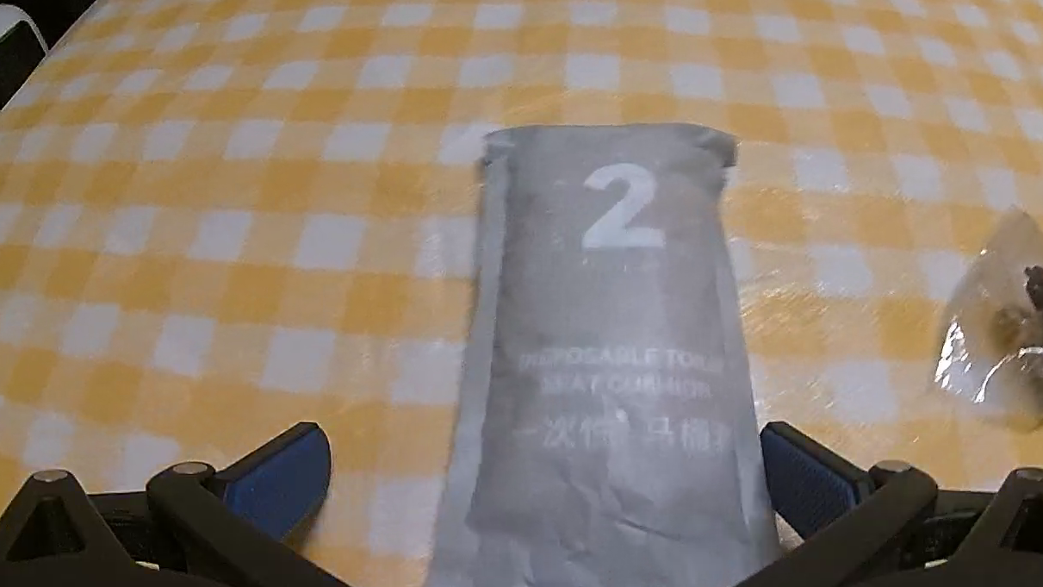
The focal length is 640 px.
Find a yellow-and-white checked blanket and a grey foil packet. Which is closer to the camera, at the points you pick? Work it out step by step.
Yellow-and-white checked blanket: at (456, 11), depth ≈ 25.8 cm
Grey foil packet: at (612, 340), depth ≈ 16.0 cm
Compare the depths: 16.0 < 25.8
Closer to the camera: grey foil packet
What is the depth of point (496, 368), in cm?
16.1
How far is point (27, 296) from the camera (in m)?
0.179
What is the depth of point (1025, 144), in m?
0.210
